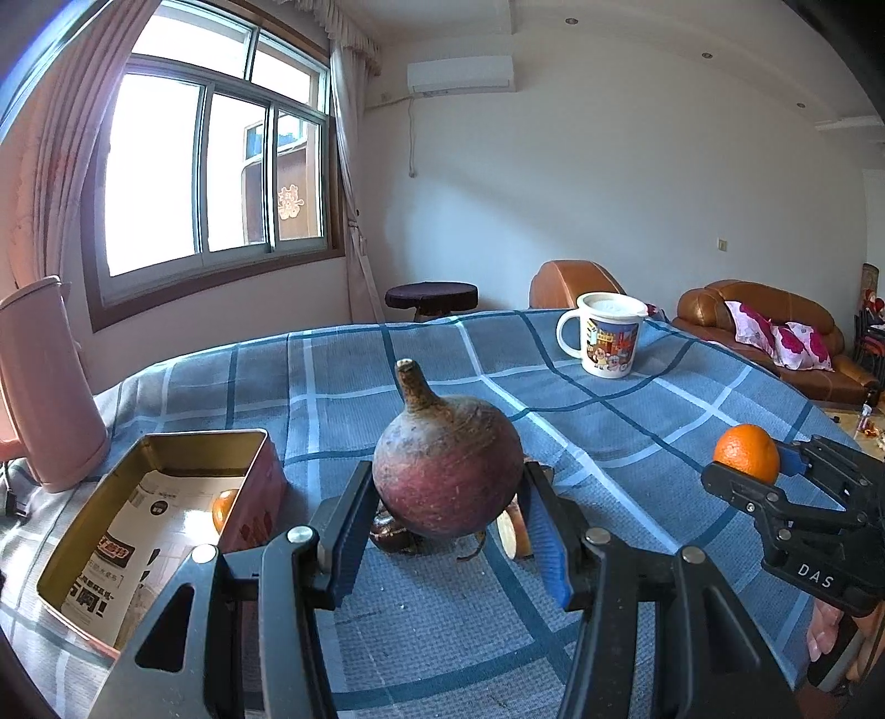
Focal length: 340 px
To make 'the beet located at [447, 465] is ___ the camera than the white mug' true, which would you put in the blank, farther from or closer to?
closer to

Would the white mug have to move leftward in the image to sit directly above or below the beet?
yes

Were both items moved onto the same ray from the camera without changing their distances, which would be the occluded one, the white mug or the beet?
the white mug

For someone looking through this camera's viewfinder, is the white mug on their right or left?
right

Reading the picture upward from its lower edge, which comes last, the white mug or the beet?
the white mug

